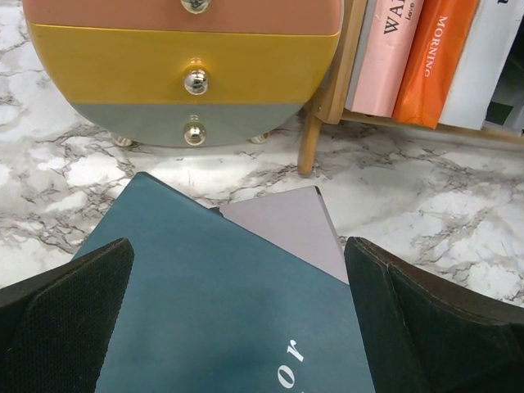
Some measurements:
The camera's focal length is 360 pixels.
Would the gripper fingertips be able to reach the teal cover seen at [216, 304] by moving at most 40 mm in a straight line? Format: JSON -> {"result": false}
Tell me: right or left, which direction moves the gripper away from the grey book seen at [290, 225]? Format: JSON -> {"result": "left"}
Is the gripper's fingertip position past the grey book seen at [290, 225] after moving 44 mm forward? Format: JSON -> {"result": false}
